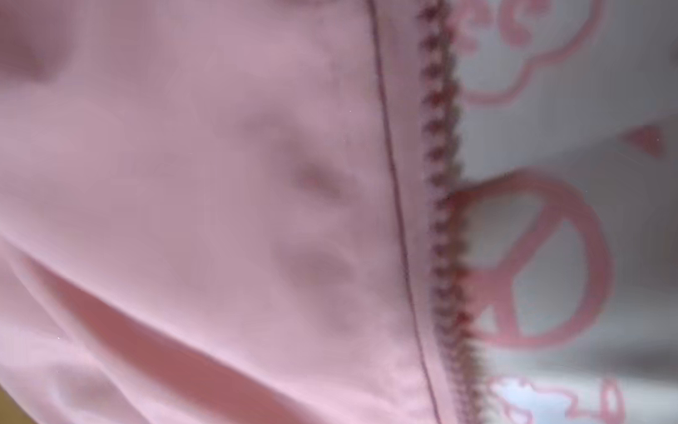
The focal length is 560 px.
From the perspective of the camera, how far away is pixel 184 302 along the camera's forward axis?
12.1 cm

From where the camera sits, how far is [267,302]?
115mm

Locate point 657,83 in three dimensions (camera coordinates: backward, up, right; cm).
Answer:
(-7.7, 1.5, 4.2)

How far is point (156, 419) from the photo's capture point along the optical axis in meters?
0.168

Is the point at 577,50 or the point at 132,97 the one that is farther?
the point at 132,97

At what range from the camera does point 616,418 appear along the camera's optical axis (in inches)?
3.98

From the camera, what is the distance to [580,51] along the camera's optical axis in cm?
7.9

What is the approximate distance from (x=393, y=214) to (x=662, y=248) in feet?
0.138

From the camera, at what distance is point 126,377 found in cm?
15.8

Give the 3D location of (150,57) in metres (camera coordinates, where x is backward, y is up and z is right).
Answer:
(-0.098, 0.023, -0.031)

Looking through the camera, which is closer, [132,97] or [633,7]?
[633,7]

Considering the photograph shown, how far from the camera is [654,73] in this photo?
7.6cm

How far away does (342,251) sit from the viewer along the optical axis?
0.105 m

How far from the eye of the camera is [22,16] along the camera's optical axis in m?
0.102

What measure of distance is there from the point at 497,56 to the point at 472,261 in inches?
1.35

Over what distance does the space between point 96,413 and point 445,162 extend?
0.540ft

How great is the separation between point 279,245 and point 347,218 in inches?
0.59

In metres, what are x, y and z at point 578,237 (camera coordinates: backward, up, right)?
(-0.091, -0.005, 0.039)

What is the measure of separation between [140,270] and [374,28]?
0.227 feet
